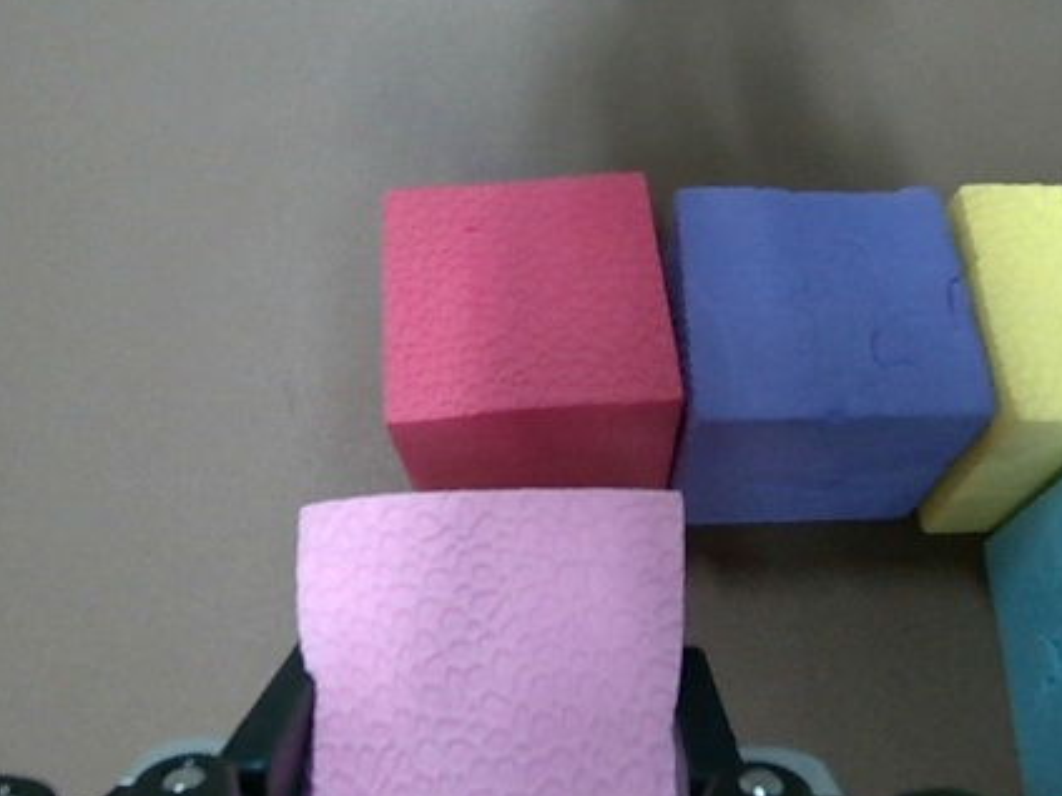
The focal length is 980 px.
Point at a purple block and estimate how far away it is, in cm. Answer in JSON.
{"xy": [834, 360], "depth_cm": 19.8}
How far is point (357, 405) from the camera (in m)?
0.259
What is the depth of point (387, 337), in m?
0.201
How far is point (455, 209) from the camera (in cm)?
21.7
